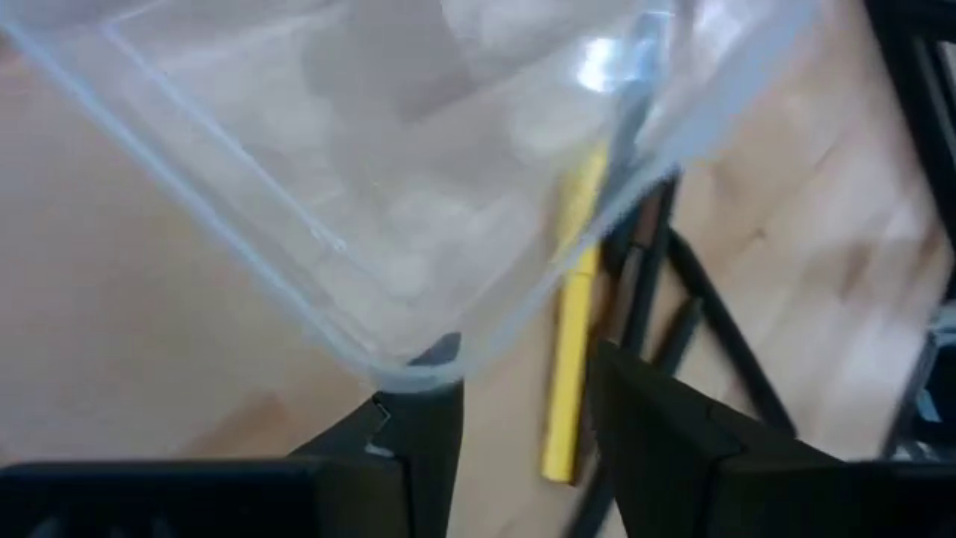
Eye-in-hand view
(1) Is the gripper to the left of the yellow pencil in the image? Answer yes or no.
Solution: yes
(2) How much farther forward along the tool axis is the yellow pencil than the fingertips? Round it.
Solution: 0.11m
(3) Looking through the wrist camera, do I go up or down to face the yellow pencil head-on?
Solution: up
